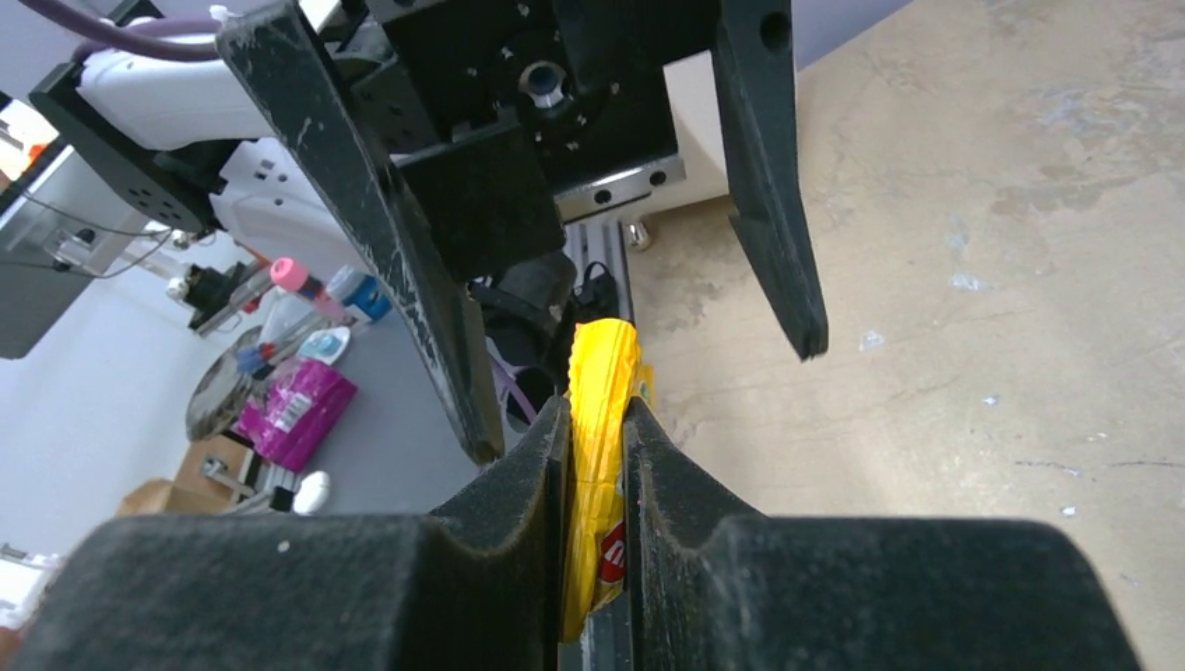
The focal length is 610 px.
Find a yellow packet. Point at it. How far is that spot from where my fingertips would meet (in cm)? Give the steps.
Where the fingertips would meet: at (597, 407), depth ≈ 15.0 cm
Yellow packet: at (607, 352), depth ≈ 13.1 cm
Forward = object depth - fingertip depth = 13.1 - 15.0 = -1.9 cm
Right of the fingertips ≈ 0.2 cm
Down from the fingertips ≈ -1.4 cm
Distance = √(forward² + right² + down²) = √((-1.9)² + 0.2² + (-1.4)²) = 2.4 cm
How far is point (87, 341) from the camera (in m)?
2.490
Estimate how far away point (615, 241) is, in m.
0.635
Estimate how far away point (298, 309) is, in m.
1.236
